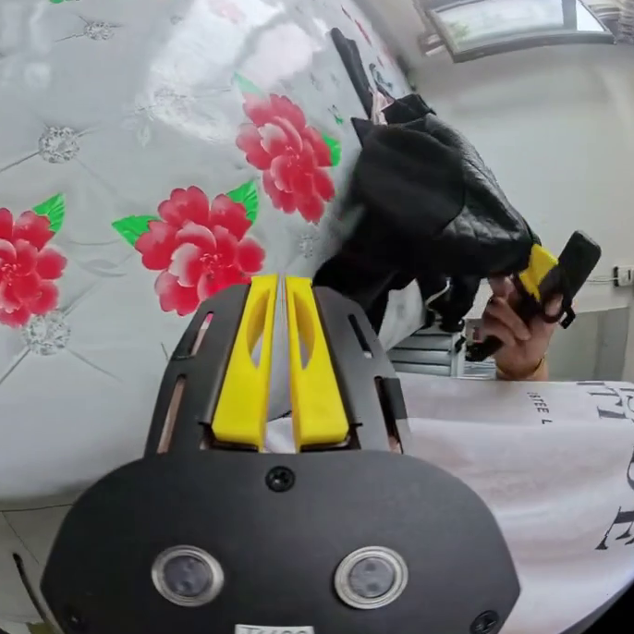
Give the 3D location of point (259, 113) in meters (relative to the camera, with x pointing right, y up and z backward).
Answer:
(-0.067, 0.252, -0.254)

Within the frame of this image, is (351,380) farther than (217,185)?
No

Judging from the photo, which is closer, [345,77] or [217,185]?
[217,185]

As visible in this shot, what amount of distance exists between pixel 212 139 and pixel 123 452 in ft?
0.958

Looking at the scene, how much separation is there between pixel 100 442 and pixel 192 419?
0.150m

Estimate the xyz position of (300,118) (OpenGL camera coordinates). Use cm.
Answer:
(-1.7, 29.9, -32.1)

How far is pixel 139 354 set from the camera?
163 millimetres

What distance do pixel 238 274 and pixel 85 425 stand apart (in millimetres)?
187

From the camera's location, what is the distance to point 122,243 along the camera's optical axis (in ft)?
0.496

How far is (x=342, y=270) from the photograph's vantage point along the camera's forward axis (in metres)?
0.361

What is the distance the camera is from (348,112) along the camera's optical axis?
0.468 meters

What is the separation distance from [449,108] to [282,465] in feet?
7.952

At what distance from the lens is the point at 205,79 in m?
0.187

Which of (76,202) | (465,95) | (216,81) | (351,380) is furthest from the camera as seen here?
(465,95)

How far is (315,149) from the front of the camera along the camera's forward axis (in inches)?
13.73

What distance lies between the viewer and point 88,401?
0.129m

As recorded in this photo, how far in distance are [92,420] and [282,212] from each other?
283 millimetres

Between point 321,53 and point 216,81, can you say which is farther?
point 321,53

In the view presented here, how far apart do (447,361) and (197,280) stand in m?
1.841

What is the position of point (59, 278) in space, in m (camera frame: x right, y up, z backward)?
(-0.167, 0.018, -0.115)

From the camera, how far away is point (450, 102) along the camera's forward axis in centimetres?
145.9

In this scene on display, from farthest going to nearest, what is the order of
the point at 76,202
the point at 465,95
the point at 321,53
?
1. the point at 465,95
2. the point at 321,53
3. the point at 76,202

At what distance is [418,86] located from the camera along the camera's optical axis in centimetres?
152.5
